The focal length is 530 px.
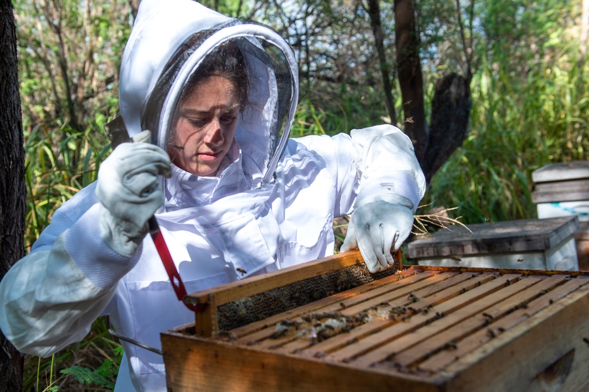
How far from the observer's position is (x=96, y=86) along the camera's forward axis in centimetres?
713

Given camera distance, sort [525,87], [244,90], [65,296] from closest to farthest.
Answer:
[65,296], [244,90], [525,87]

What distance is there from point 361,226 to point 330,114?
2846 millimetres

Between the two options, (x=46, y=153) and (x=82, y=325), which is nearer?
(x=82, y=325)

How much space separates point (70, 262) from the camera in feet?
4.15

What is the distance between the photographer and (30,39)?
6500 millimetres

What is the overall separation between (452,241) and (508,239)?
0.98 ft

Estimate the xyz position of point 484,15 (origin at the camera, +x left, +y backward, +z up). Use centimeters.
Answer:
(-329, -916, 313)

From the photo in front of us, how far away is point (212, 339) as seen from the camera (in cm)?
109

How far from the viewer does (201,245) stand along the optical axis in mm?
1710

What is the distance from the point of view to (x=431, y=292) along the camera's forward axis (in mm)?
1428

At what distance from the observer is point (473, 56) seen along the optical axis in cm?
632

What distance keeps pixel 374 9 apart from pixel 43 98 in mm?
5347

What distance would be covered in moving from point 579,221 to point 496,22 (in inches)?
173

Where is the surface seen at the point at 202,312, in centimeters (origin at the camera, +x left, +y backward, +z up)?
(20, -116, -26)

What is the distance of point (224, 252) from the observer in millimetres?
1689

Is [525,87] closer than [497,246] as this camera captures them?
No

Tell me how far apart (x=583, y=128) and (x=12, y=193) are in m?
5.51

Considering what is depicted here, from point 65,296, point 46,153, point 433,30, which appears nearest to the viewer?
point 65,296

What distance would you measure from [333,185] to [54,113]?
18.8 feet

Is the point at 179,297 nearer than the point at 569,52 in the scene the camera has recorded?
Yes

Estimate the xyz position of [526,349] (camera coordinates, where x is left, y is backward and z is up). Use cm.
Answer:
(-46, -106, -31)

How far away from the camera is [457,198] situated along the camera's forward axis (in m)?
5.21
